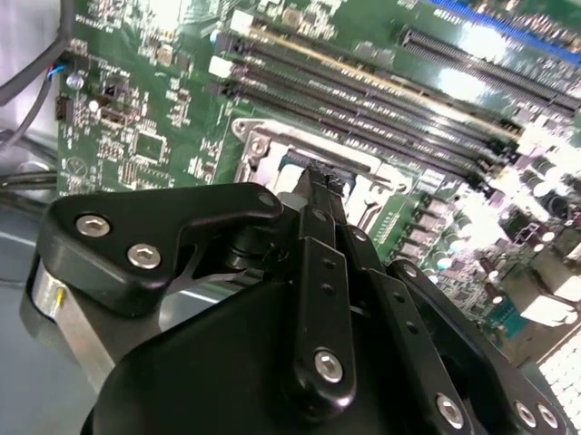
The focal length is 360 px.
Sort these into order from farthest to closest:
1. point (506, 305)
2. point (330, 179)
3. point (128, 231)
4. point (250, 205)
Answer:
point (506, 305) → point (330, 179) → point (250, 205) → point (128, 231)

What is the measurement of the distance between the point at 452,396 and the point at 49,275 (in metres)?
0.082

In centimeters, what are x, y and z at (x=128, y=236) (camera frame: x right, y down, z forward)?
(-3.3, 0.4, 7.3)

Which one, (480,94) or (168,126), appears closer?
(480,94)

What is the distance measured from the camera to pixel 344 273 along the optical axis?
9.2 cm

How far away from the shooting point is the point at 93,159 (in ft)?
0.678

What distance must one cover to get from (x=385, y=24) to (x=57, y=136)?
0.643ft

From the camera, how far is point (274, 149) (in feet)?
0.614

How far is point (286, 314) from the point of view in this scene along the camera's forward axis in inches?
3.05

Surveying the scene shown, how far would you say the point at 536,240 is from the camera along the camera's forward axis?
0.200 metres

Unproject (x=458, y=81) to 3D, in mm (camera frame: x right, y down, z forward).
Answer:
(80, -64, 169)

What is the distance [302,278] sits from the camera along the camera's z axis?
0.082m

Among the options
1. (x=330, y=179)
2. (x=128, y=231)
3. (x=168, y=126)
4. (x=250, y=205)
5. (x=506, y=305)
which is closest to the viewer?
(x=128, y=231)

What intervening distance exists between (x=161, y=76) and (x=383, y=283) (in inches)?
5.96

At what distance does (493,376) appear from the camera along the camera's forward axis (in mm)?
84

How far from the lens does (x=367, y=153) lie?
191 millimetres

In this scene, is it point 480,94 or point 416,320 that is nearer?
point 416,320

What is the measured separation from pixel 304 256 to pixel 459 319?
5.2 centimetres

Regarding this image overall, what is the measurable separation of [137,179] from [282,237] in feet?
0.444

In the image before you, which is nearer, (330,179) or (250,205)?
(250,205)

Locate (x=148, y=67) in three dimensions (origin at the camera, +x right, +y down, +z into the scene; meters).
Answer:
(-0.070, -0.074, 0.178)

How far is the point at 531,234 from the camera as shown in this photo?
0.197 metres
